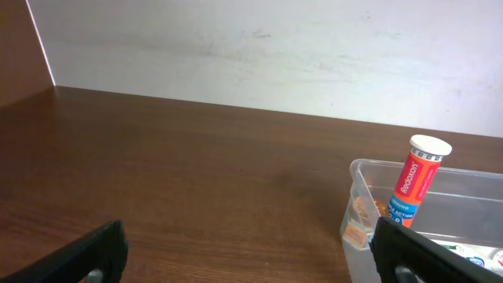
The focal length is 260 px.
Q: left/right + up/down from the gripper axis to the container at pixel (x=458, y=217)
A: The gripper should go 0.255 m to the right and 0.148 m down.
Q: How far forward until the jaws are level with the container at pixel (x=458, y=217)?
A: 0.169 m in the pointing direction.
